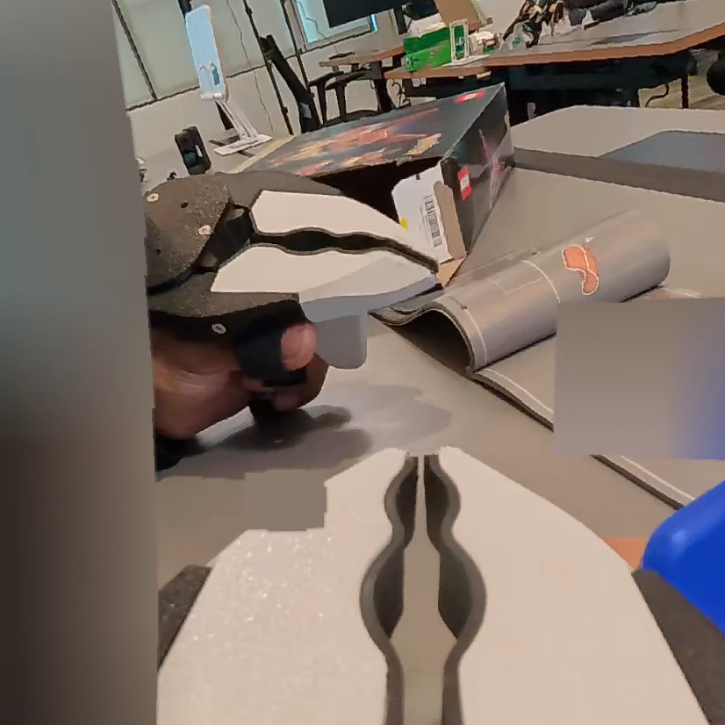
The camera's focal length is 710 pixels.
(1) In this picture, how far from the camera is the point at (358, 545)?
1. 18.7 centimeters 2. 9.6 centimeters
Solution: 2
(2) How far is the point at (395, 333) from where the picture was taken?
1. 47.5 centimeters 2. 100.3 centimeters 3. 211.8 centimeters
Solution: 1
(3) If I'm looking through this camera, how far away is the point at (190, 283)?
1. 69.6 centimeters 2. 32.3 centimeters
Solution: 2
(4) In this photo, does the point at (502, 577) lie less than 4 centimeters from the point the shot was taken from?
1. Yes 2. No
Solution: 2
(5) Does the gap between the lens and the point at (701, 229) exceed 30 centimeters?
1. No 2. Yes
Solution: 2
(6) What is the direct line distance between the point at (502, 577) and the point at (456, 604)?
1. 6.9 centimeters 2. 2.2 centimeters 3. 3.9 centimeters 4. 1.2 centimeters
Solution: 4
